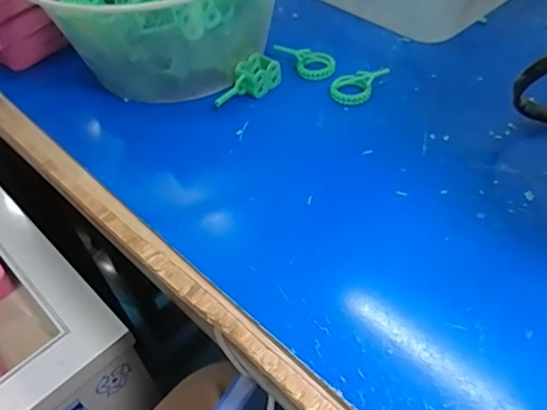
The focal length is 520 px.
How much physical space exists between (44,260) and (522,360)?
1.235 feet

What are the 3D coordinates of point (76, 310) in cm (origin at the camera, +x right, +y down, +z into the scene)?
(-15.3, 8.2, 40.3)

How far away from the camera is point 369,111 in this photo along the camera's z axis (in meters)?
0.303

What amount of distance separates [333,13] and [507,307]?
0.251 metres

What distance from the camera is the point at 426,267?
0.752ft

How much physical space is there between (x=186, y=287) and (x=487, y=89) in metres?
0.209

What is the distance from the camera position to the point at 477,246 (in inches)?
9.22

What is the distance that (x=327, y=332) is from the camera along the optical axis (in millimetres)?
212

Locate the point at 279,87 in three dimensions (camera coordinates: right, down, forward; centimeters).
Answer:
(0.4, -7.3, 32.3)

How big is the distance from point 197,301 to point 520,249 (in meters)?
0.145

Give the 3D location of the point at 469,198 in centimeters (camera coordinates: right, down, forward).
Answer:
(9.6, -0.3, 25.3)

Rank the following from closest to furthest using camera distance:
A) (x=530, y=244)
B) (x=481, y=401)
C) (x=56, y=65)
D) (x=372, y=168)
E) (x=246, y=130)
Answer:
1. (x=481, y=401)
2. (x=530, y=244)
3. (x=372, y=168)
4. (x=246, y=130)
5. (x=56, y=65)

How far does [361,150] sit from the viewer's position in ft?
0.920

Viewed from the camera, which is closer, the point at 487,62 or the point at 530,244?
the point at 530,244

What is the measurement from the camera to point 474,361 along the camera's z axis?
0.200 m

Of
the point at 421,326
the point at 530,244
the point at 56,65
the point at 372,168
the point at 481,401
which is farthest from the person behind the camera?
the point at 56,65

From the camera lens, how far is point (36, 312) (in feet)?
1.546

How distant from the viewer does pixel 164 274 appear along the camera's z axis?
0.792 feet

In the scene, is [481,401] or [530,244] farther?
[530,244]

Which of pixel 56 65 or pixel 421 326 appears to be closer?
pixel 421 326

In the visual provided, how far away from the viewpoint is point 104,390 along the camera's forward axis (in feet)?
1.369

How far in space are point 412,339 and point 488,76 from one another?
0.187 m

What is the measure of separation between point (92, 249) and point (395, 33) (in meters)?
0.834
